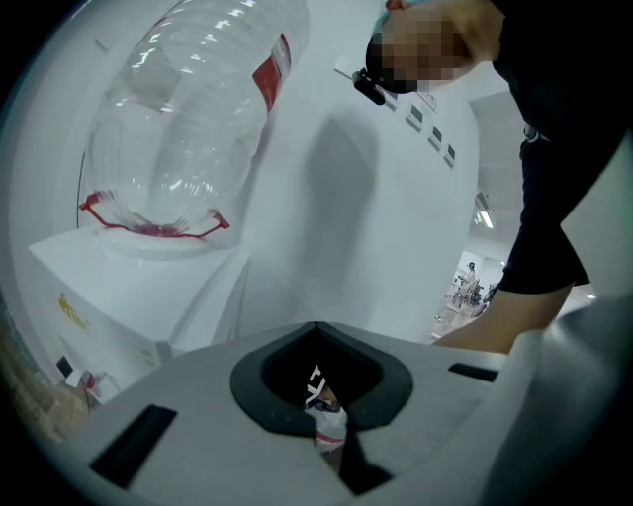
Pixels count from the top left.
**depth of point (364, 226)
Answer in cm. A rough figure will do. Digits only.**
42

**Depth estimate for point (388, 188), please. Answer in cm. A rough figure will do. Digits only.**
41

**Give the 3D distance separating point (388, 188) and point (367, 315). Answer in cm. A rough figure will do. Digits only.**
45

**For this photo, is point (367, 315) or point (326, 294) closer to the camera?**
point (326, 294)

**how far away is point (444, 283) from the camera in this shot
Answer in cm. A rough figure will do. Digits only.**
63

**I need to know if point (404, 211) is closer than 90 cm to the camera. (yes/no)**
Yes

